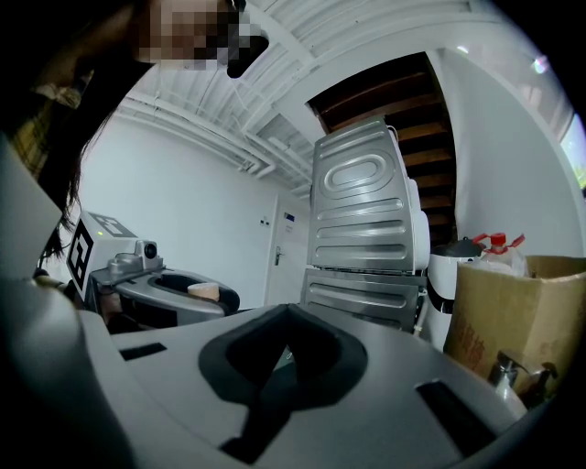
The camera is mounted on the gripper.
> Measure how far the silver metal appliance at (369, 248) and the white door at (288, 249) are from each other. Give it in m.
2.051
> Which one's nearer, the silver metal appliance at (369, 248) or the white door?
silver metal appliance
